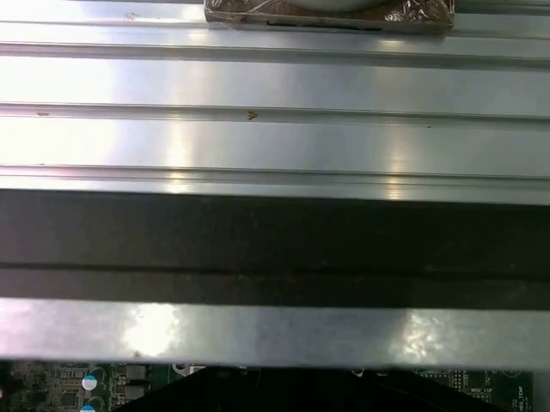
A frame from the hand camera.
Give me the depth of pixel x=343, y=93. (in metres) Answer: 0.222 metres
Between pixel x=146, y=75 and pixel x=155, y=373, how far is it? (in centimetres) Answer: 18.0 centimetres
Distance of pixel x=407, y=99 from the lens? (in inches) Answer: 8.7 inches
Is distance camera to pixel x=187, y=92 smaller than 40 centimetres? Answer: Yes
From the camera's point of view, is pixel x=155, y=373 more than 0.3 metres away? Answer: No
